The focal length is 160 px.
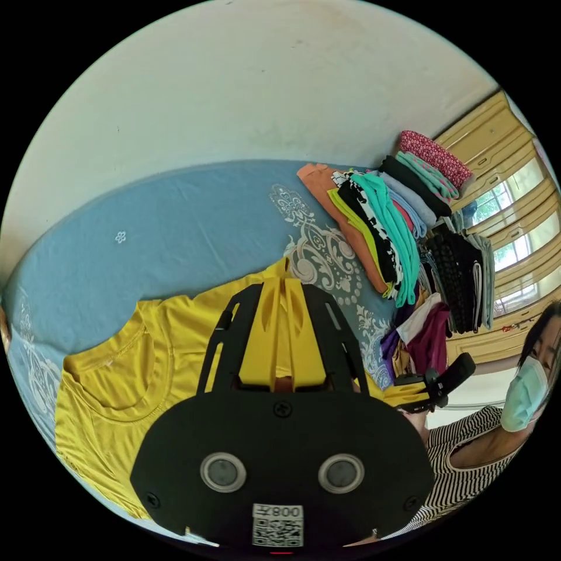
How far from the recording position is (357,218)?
0.389 m

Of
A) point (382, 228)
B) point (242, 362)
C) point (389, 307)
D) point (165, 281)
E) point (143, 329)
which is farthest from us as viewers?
point (389, 307)

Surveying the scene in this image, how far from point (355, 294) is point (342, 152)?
0.598 m

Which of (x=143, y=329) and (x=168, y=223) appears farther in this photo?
(x=168, y=223)

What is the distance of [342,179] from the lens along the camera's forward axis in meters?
0.408

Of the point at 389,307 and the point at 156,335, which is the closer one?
the point at 156,335

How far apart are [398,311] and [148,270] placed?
26.54 inches

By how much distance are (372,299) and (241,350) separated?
1.498ft

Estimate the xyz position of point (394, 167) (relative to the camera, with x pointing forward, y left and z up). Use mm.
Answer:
(522, -504, 531)

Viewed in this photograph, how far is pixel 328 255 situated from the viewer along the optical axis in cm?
40.6

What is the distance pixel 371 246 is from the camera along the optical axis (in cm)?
39.7

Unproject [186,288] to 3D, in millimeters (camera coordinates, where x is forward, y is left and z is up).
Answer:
(248, 160, -6)

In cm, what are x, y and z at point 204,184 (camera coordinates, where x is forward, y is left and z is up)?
(31.7, 18.2, 23.6)

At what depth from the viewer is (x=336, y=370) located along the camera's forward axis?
0.064 meters

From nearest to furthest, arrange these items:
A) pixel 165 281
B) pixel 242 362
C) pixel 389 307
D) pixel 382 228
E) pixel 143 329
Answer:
1. pixel 242 362
2. pixel 143 329
3. pixel 165 281
4. pixel 382 228
5. pixel 389 307

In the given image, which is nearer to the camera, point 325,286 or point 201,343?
point 201,343

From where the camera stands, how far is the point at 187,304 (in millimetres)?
233

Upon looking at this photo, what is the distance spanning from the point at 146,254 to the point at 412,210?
0.941m

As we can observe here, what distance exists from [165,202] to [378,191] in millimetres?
488

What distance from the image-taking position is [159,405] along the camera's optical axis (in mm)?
171

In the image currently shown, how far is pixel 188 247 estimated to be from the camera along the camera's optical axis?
268 millimetres

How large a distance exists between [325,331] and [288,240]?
1.013 ft

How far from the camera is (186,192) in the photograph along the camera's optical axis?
11.57 inches
